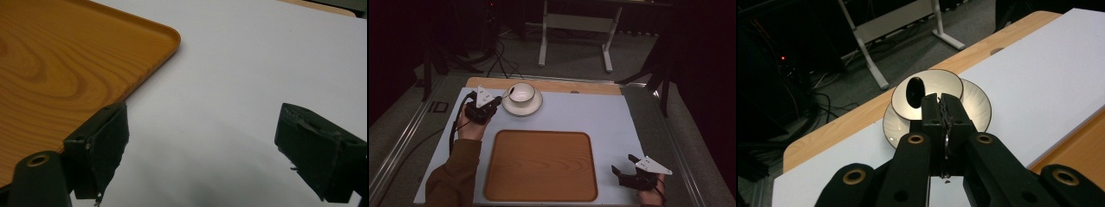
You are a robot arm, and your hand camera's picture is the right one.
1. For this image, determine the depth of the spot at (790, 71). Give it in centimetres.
~142.5 centimetres
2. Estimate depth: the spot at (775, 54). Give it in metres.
~1.449 metres
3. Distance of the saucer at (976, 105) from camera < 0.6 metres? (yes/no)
Yes
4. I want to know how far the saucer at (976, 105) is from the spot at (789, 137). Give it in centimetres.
~139.7 centimetres
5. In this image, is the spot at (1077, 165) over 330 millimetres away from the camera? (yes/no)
No
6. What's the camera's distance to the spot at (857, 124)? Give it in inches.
~16.3 inches
